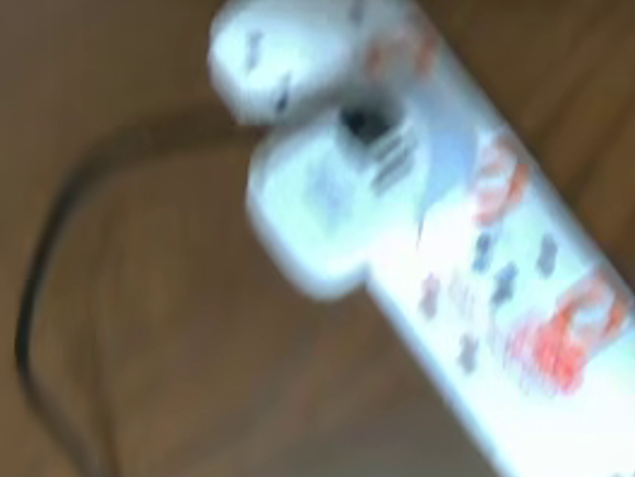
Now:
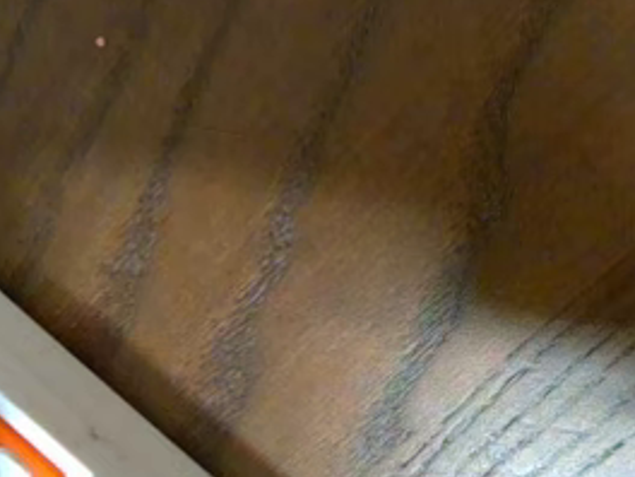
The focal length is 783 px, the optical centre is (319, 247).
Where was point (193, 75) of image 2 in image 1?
[605, 60]
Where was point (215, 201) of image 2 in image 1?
[600, 108]
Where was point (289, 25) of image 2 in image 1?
out of view
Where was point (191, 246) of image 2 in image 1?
[584, 125]
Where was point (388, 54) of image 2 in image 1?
out of view
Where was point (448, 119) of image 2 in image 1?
out of view
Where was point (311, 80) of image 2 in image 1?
out of view
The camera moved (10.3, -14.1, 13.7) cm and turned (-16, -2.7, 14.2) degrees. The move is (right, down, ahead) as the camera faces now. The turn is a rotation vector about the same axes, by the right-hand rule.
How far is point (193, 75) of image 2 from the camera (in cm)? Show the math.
Same point in image 1: (605, 60)
Lens distortion: small
Corrected for the turn = (605, 60) rotated by (16, 2.7, -14.2) degrees = (595, -283)
Parallax in x = 595 - 193 = 402 px
Pixels from centre = 595 - 319 = 276 px
Depth = (focal length * move right - pixels from centre * move ahead) / parallax = (783 * 10.3 - 276 * 13.7) / 402 = (8064.9 - 3781.2) / 402 = 4283.7 / 402 = 10.7 cm
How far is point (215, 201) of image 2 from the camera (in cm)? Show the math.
Same point in image 1: (600, 108)
Lens distortion: small
Corrected for the turn = (600, 108) rotated by (16, 2.7, -14.2) degrees = (598, -221)
Parallax in y = -221 - 201 = -422 px
Pixels from centre = -221 - 247 = -468 px
Depth = (focal length * move down - pixels from centre * move ahead) / parallax = (783 * (-14.1) - (-468) * 13.7) / (-422) = (-11040.3 - (-6411.6)) / (-422) = -4628.7 / (-422) = 11.0 cm
